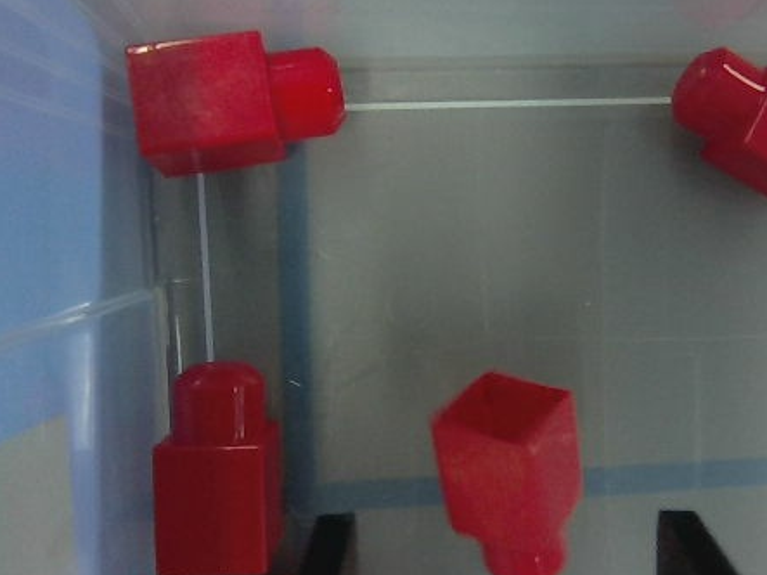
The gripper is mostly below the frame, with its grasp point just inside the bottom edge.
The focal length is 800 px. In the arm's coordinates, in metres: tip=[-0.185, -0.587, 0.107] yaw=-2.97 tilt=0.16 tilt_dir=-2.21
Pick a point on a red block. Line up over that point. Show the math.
Red block: pixel (506, 478)
Spot straight below the gripper: (462, 471)
Error right in the image ≈ 0.011 m
Error up in the image ≈ -0.001 m
Image right, in the arm's axes = (cos(yaw), sin(yaw)) = (cos(-2.97), sin(-2.97)) = (-0.985, -0.171)
Image up, in the arm's axes = (-sin(yaw), cos(yaw)) = (0.171, -0.985)
Move = error right × image right + error up × image up = 0.011 × (-0.985, -0.171) + (-0.001) × (0.171, -0.985) = (-0.011, -0.001) m
Target = tip + move = (-0.185, -0.587) + (-0.011, -0.001) = (-0.196, -0.588) m
Distance to move = √((-0.011)² + (-0.001)²) = 0.011 m
Lined up already (within 0.02 m)? 0.011 < 0.02, so yes
